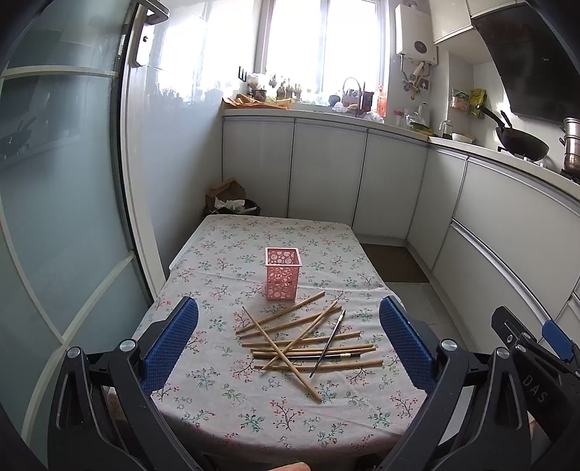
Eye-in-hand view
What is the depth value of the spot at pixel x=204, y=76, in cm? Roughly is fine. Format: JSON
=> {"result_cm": 73}
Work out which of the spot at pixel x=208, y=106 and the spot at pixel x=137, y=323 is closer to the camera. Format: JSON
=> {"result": "spot at pixel x=137, y=323"}
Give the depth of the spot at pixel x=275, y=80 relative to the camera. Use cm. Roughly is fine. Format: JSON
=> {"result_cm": 140}
